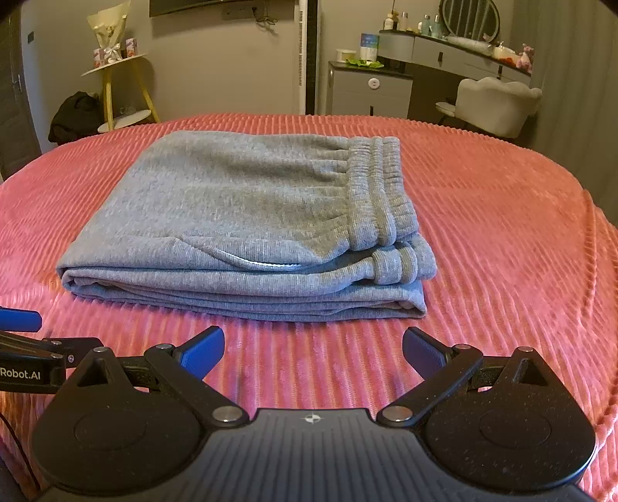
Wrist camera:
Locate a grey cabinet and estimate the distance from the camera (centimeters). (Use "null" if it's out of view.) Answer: [370, 93], 125 centimetres
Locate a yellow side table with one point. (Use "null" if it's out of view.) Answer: [116, 93]
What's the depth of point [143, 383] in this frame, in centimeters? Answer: 8 centimetres
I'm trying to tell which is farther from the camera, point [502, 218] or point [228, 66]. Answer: point [228, 66]
